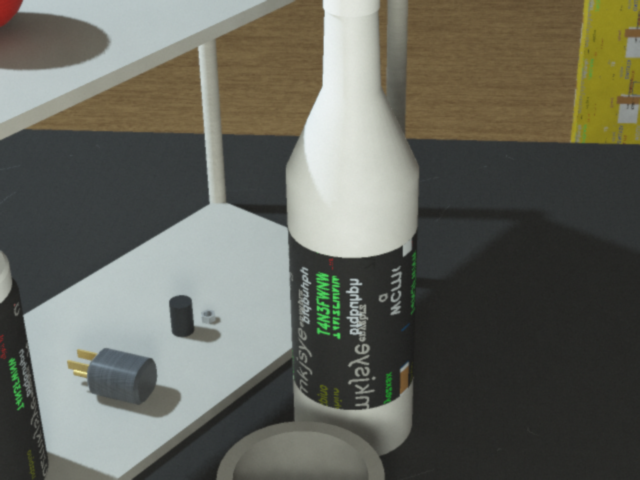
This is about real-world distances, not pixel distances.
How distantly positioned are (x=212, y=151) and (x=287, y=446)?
34.1 cm

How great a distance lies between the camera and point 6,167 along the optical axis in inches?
44.21

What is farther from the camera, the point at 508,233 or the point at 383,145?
the point at 508,233

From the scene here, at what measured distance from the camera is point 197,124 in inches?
115.93

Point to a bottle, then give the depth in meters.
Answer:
(353,243), 0.708 meters

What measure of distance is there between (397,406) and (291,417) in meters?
0.081

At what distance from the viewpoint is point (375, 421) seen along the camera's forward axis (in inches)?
30.66

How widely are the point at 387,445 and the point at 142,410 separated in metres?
0.161

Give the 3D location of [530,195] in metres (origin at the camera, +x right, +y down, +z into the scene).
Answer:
(0.176, -0.037, 1.066)

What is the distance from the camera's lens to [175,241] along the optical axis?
998 mm

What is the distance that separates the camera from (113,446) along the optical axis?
795 mm

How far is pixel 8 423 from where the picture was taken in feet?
2.349

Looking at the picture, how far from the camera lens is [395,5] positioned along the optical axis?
0.838 metres

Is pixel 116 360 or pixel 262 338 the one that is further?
pixel 262 338

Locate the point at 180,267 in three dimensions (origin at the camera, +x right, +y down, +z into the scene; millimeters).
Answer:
(-106, 21, 966)

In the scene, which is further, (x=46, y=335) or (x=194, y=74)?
(x=194, y=74)

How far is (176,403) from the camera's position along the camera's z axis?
82.9cm

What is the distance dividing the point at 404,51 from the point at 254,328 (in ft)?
0.720
